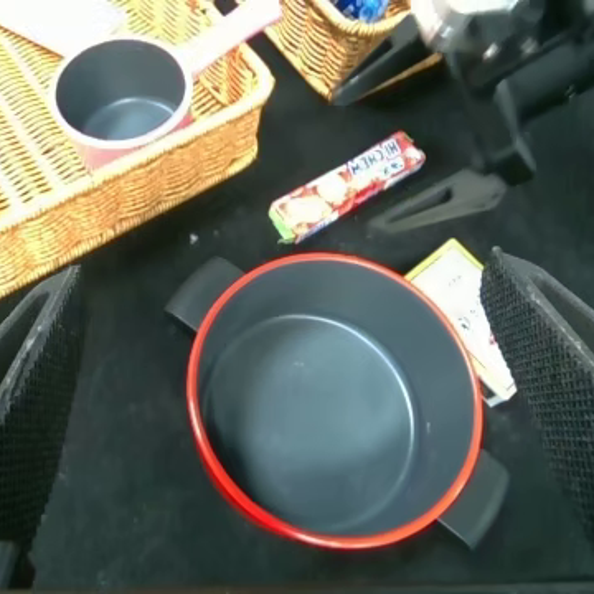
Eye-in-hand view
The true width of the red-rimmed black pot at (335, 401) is 14.3 cm.
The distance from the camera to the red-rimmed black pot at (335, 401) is 32.1 cm.
